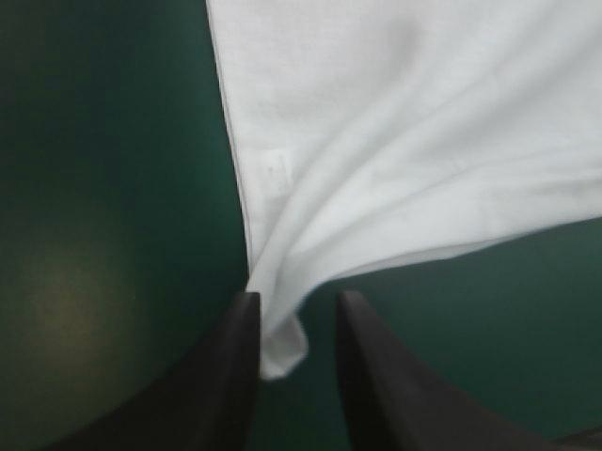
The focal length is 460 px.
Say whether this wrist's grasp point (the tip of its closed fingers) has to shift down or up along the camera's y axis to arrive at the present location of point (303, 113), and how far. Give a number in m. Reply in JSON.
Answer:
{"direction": "up", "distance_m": 0.068}

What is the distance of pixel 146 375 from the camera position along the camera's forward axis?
0.173m

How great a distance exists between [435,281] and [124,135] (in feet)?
0.435

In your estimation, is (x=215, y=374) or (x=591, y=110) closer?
(x=215, y=374)

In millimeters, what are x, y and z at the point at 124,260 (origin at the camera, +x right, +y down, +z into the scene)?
(-65, 22, 176)

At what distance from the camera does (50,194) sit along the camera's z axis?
18.0 centimetres

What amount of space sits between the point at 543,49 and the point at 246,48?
125 mm

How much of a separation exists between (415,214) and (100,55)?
5.39 inches

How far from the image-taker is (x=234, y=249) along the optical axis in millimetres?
180

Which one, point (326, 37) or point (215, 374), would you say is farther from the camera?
point (326, 37)

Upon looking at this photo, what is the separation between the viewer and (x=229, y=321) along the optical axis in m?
0.097

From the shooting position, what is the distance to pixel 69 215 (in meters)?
0.181

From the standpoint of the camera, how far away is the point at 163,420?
6.5 cm

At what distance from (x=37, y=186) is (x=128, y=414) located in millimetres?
138

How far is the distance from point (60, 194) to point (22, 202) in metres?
0.013

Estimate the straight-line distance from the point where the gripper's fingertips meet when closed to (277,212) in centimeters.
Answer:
6.7

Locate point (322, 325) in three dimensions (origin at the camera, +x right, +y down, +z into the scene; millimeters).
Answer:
(9, 46, 173)

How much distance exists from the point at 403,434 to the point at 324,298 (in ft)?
0.369

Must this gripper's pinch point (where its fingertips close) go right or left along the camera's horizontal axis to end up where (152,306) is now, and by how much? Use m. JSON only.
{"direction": "left", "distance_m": 0.056}

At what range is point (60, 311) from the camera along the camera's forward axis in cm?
17.3

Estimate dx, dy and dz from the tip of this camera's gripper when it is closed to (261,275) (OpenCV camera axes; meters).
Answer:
(-0.015, -0.005, 0.050)

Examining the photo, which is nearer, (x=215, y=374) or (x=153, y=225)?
(x=215, y=374)

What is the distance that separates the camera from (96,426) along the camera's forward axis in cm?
6.4

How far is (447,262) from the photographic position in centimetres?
18.1

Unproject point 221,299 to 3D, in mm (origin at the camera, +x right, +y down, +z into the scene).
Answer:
(-29, 37, 178)
